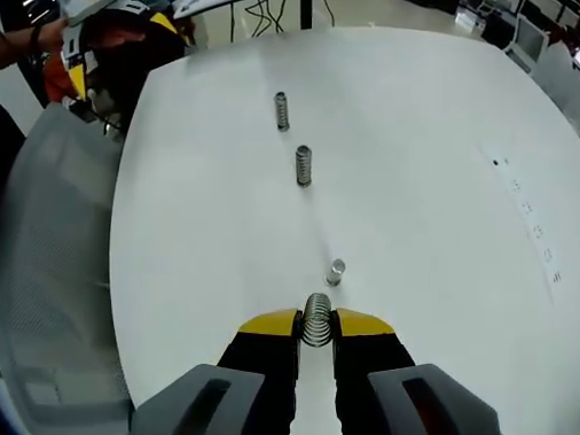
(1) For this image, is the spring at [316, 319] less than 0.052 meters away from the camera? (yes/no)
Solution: no
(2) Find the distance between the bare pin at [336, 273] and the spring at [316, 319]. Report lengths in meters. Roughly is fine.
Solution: 0.07
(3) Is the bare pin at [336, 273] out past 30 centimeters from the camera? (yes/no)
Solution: no
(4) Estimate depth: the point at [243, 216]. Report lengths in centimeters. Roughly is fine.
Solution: 26
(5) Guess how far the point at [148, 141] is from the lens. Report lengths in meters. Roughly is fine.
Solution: 0.33
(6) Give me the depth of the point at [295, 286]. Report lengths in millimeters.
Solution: 230
